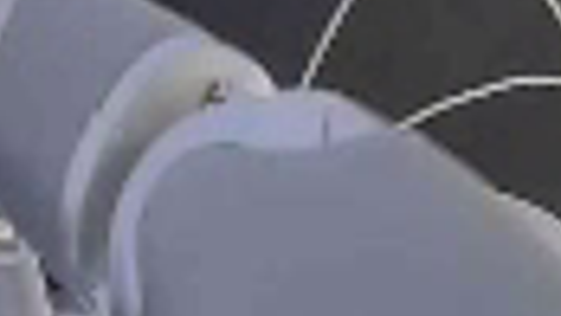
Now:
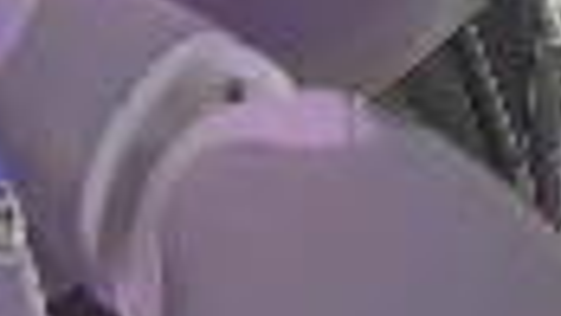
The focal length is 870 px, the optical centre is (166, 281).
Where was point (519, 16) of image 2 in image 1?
out of view
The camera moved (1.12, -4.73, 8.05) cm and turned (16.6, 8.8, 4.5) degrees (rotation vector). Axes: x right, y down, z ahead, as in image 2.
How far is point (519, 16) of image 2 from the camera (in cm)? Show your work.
Same point in image 1: out of view, so can't triangulate
Depth ≈ 60.7 cm
